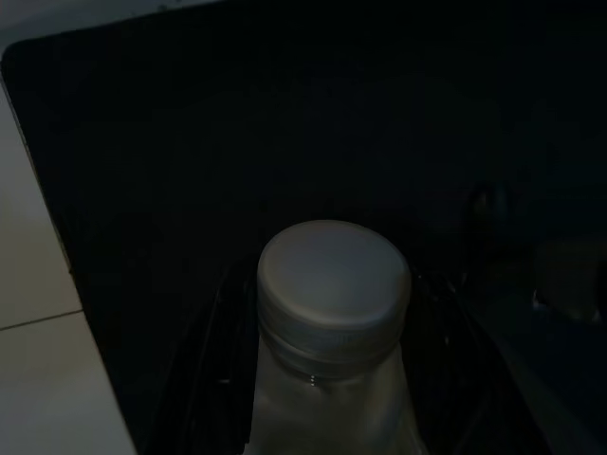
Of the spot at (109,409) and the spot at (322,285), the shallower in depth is the spot at (322,285).
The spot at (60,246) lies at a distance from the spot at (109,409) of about 0.253 m.
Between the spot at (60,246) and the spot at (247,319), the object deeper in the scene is the spot at (60,246).
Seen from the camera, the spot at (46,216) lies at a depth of 0.542 m.
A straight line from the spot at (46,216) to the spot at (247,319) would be 0.587 m long.
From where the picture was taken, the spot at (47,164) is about 0.526 m away.
